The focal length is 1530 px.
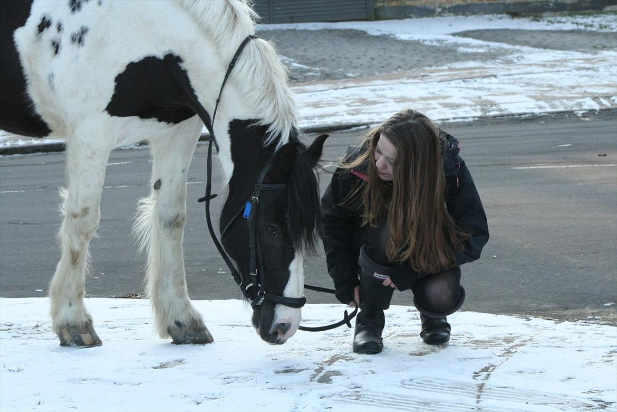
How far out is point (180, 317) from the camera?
25.8 feet

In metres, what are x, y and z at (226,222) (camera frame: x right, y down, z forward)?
(-0.37, 0.07, 6.87)

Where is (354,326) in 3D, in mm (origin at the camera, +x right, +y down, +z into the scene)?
(249, 657, 8359)

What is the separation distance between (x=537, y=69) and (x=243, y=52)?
27430 mm

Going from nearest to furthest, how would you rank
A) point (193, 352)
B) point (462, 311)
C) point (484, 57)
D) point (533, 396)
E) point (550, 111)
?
point (533, 396), point (193, 352), point (462, 311), point (550, 111), point (484, 57)

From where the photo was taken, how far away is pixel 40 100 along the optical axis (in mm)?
7605

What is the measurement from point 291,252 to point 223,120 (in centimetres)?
75

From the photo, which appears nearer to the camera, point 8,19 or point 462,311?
point 8,19

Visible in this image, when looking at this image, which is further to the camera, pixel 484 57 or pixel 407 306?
pixel 484 57

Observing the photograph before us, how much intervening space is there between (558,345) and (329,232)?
4.11ft

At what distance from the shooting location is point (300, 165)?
6.40m

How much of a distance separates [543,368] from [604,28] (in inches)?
1466

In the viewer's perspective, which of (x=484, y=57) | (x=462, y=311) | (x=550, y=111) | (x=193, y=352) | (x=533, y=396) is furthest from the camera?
(x=484, y=57)

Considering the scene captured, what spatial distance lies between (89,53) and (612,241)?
6.08m

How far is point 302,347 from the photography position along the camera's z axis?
25.1 feet

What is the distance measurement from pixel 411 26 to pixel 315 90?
43.6 feet

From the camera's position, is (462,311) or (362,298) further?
(462,311)

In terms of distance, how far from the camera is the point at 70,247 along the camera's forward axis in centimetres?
752

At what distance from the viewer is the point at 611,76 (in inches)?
1238

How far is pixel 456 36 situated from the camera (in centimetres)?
4247

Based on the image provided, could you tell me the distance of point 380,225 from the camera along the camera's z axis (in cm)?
735

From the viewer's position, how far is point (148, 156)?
2317cm

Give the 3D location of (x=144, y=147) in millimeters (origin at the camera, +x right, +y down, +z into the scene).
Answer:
(-2667, -946, 24906)
